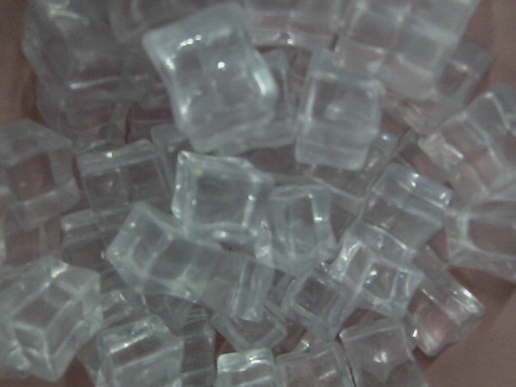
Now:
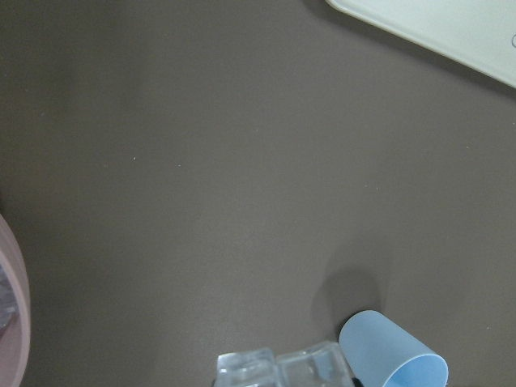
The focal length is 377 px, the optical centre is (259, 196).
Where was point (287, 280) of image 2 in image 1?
out of view
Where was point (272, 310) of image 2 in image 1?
out of view
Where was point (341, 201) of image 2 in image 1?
out of view
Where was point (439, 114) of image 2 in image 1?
out of view
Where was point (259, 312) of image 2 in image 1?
out of view
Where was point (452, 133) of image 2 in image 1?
out of view
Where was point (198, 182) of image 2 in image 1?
out of view
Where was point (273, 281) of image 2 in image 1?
out of view
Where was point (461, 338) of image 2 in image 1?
out of view
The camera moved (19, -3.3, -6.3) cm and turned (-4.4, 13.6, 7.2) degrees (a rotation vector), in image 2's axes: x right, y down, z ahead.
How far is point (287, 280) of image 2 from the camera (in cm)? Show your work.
Same point in image 1: out of view, so can't triangulate
Depth by eye ≈ 34.8 cm
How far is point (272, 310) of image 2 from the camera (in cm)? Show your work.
Same point in image 1: out of view, so can't triangulate
Depth by eye ≈ 35.4 cm
